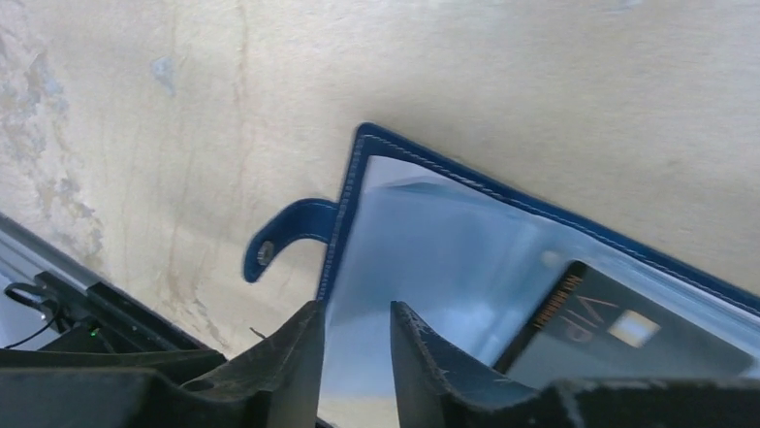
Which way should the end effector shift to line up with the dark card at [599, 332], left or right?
right
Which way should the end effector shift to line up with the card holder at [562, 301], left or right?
right
